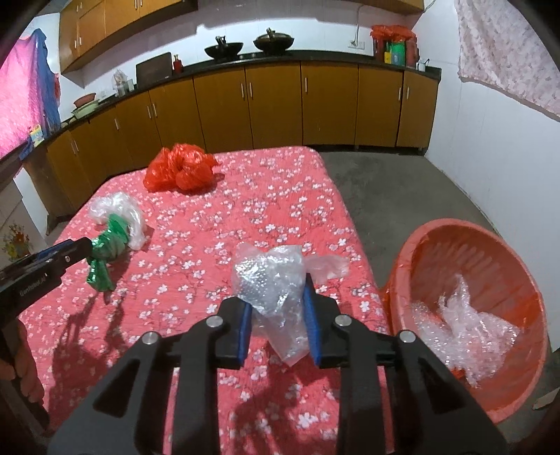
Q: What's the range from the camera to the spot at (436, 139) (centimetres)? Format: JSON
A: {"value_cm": 133.4}
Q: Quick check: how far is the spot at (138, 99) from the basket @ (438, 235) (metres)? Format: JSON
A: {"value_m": 1.895}
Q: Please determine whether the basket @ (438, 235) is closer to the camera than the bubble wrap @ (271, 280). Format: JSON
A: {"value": false}
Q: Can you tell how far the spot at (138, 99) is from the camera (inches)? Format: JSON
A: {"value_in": 46.0}
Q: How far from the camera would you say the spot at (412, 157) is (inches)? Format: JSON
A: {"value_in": 60.0}
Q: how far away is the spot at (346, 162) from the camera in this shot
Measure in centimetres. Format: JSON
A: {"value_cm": 144.7}
